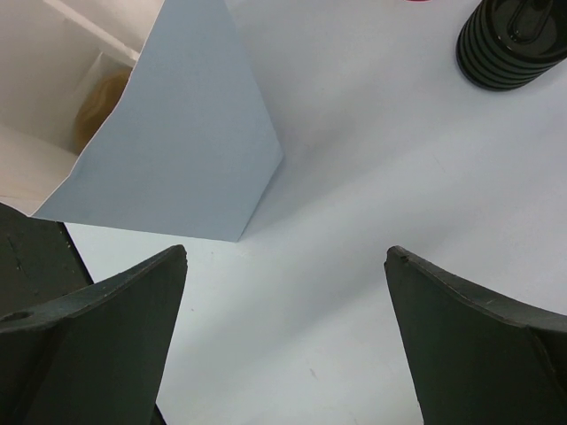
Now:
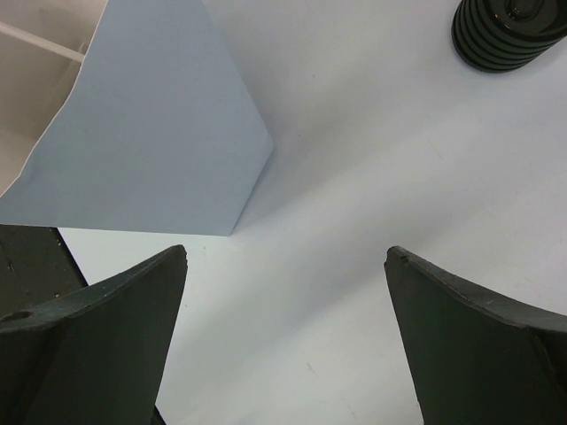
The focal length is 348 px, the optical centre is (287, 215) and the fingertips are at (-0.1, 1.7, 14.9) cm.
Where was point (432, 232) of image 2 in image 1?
[435, 242]
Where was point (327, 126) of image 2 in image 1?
[335, 138]
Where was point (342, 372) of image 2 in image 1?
[344, 378]
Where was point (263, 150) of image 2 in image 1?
[273, 160]
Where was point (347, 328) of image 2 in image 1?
[350, 334]
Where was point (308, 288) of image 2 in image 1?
[312, 294]
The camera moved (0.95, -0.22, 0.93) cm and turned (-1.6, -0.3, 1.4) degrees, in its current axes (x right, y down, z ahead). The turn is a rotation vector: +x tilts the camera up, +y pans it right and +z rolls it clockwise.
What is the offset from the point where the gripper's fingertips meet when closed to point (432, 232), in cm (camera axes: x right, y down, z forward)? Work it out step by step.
Match in image 1: (435, 242)
Lens distortion: small
Corrected for the turn = (435, 242) rotated by (1.6, 0.3, -1.4) degrees = (437, 229)
Parallax in x = 437 - 432 = 5 px, too small to triangulate
Estimated depth ≈ 34.2 cm
Right of the camera ≈ 14.4 cm
Down from the camera ≈ 1.7 cm
From the fingertips = (right, down, depth) - fingertips = (14.4, 1.7, 34.2) - (-0.1, 1.7, 14.9) = (14.5, 0.0, 19.3) cm
Between the fingers? no
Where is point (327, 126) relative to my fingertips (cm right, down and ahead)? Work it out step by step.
Match in image 1: (335, 138)
Lens distortion: small
Corrected for the turn = (335, 138) rotated by (1.6, 0.3, -1.4) degrees = (335, 126)
Parallax in x = 335 - 327 = 8 px, too small to triangulate
Estimated depth ≈ 36.2 cm
Right of the camera = (x - centre x) * depth / focal length = (327 - 287) * 36.2 / 348 = 4.2 cm
Down from the camera = (y - centre y) * depth / focal length = (126 - 215) * 36.2 / 348 = -9.3 cm
From the fingertips = (right, down, depth) - fingertips = (4.2, -9.3, 36.2) - (-0.1, 1.7, 14.9) = (4.3, -11.0, 21.3) cm
Between the fingers? no
